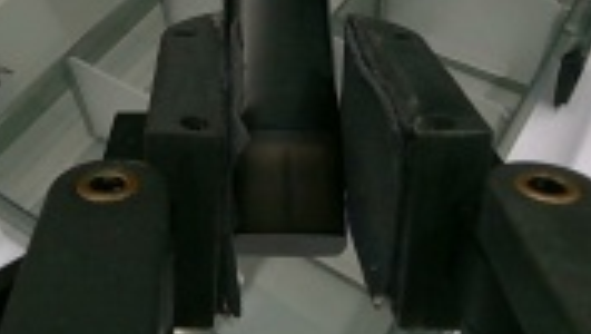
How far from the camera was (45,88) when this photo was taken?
0.221m

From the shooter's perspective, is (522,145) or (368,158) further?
(522,145)

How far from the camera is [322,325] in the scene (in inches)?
8.50

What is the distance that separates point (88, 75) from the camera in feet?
0.724

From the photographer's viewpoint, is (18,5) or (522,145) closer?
(522,145)

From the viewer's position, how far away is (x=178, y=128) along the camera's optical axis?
0.077 m

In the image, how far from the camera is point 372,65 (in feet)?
0.307

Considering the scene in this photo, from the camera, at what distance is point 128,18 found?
0.245 metres

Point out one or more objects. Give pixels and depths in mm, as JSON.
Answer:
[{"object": "small dark rectangular block", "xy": [282, 78], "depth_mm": 101}]

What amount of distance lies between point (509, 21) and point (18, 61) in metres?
0.179

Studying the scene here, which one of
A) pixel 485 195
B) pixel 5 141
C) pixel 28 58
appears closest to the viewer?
pixel 485 195

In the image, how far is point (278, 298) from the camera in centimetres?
22.0

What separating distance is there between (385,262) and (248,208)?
2.0 cm

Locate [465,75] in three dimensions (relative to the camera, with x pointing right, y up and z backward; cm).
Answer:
(6.1, 3.3, -26.4)

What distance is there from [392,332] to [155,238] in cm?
11.6

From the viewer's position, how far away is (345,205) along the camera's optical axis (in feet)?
0.329

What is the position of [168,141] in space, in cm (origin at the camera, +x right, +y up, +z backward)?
(-1.4, 0.3, -7.7)
